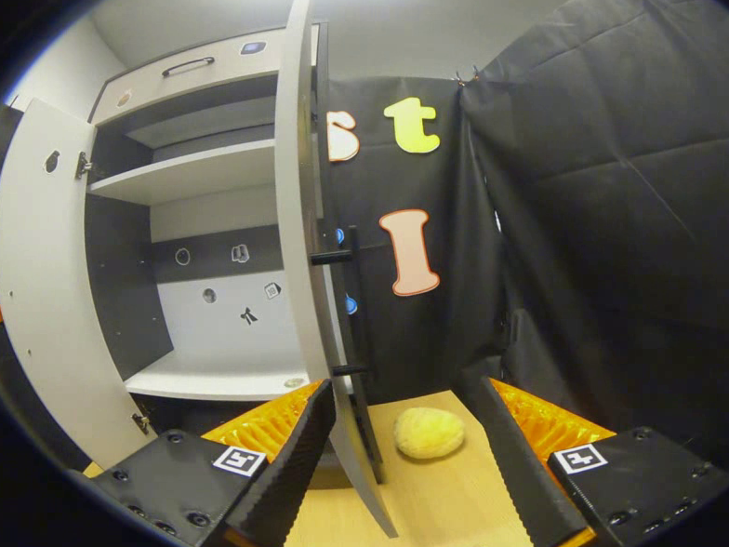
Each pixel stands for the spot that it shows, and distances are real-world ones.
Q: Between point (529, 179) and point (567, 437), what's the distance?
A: About 860 millimetres.
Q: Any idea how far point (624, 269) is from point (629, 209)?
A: About 150 millimetres.
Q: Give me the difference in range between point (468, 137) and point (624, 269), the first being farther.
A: About 531 millimetres.
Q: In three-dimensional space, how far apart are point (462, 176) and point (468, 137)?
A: About 194 millimetres.
